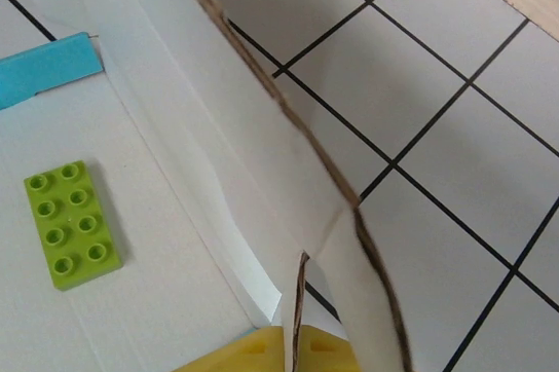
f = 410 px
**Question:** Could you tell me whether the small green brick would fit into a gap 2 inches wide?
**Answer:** Yes.

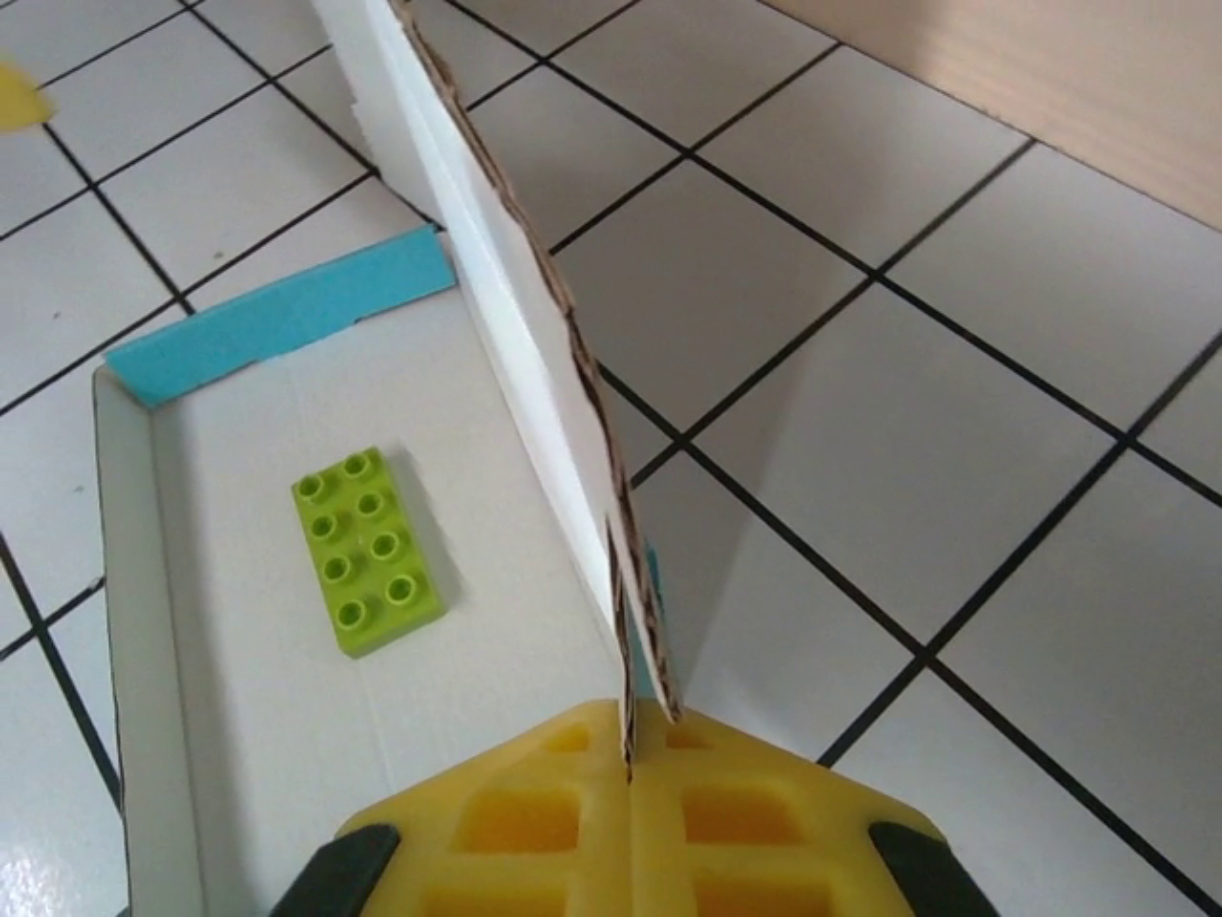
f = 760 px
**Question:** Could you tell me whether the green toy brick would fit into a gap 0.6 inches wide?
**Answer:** No.

